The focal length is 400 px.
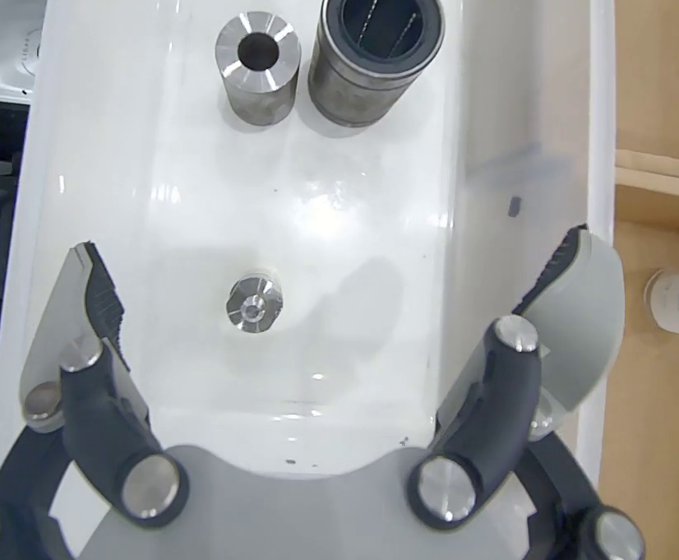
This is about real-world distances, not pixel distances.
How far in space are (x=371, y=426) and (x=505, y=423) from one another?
0.17 m

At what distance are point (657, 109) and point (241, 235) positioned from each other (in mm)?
275

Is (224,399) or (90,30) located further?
(224,399)

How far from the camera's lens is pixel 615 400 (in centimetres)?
25.2

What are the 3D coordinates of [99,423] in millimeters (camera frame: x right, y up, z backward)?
(-45, -27, -74)

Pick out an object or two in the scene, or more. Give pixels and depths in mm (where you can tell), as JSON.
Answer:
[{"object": "white tray", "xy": [593, 46], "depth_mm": 132}, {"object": "large dark linear bearing", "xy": [375, 43]}, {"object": "small steel stud", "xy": [252, 302], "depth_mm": 168}, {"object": "smaller steel bushing", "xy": [260, 67], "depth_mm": 166}]

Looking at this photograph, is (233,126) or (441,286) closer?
(233,126)

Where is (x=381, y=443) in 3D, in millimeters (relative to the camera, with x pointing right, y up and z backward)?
(22, -92, -238)

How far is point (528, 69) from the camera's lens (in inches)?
6.54

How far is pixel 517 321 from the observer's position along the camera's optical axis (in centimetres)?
8.9

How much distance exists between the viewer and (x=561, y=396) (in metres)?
0.09

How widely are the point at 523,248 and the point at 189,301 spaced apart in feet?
0.55

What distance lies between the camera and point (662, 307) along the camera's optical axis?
0.779 feet

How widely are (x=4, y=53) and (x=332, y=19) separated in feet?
1.51

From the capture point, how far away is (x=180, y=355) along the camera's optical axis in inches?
8.51

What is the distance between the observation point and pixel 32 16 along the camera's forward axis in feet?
1.24

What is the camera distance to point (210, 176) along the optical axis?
0.678 ft

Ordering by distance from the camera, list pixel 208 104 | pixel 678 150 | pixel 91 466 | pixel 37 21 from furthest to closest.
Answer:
pixel 37 21 > pixel 678 150 > pixel 208 104 > pixel 91 466
